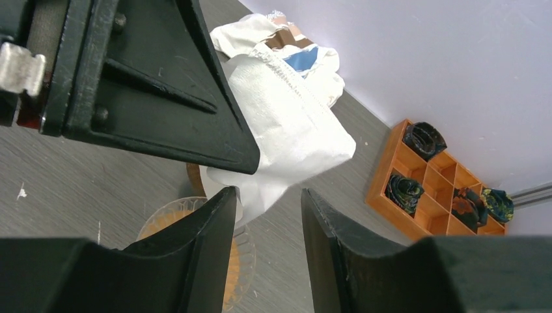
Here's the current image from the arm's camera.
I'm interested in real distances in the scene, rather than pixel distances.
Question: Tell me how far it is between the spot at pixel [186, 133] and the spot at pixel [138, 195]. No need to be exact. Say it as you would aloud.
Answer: thirty-four centimetres

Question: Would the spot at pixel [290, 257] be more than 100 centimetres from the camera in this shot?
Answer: no

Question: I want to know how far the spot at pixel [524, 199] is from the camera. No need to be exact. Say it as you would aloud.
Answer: sixty-nine centimetres

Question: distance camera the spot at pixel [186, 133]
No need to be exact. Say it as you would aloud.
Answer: eleven centimetres

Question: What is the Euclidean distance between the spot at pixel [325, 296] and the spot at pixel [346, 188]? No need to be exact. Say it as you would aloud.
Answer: fifty-one centimetres

